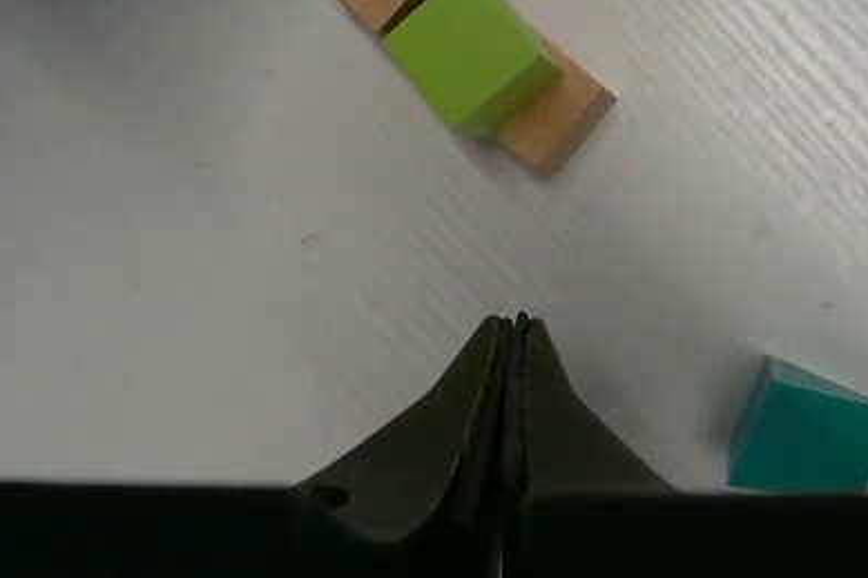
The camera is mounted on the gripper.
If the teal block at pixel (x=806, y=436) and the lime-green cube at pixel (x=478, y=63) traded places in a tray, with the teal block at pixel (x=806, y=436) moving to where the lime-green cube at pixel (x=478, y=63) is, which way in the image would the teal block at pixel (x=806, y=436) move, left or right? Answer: left
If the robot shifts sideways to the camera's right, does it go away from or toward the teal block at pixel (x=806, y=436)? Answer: toward
